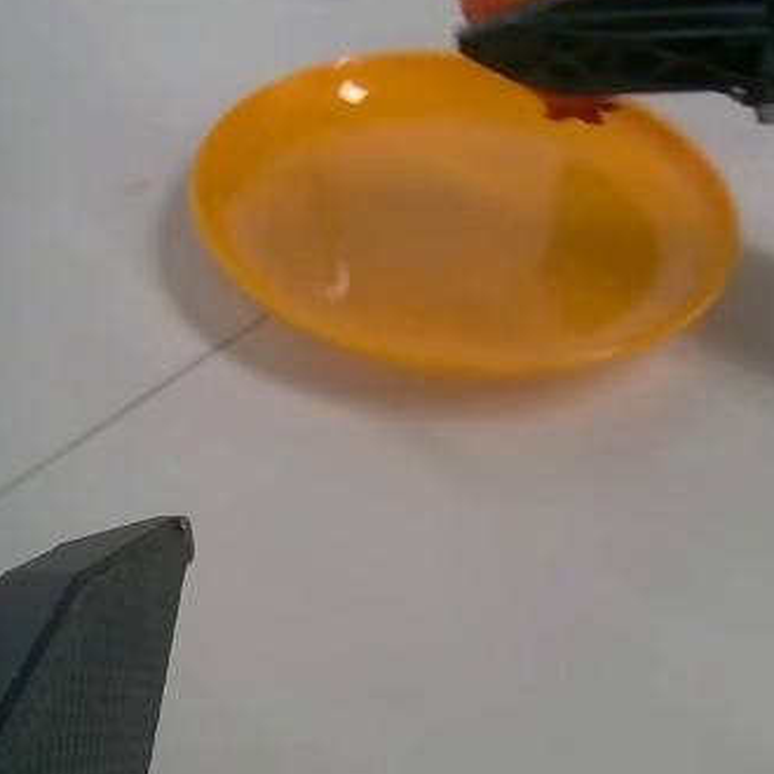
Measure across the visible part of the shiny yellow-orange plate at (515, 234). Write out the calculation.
True size ~ 19.0 cm
Endpoints: (202, 148), (718, 291)
Apparent size = sqrt((718 - 202)**2 + (291 - 148)**2) = 535 px
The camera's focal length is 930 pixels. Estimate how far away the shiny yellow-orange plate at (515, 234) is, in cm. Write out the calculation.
Distance from the camera = focal length * true size / apparent size = 930 * 19.0 / 535 = 33.0 cm
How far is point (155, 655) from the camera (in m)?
0.093
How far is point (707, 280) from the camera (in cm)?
32.2
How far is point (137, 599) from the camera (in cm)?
8.7
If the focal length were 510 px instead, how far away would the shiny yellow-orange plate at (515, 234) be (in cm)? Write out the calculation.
Distance from the camera = focal length * true size / apparent size = 510 * 19.0 / 535 = 18.1 cm
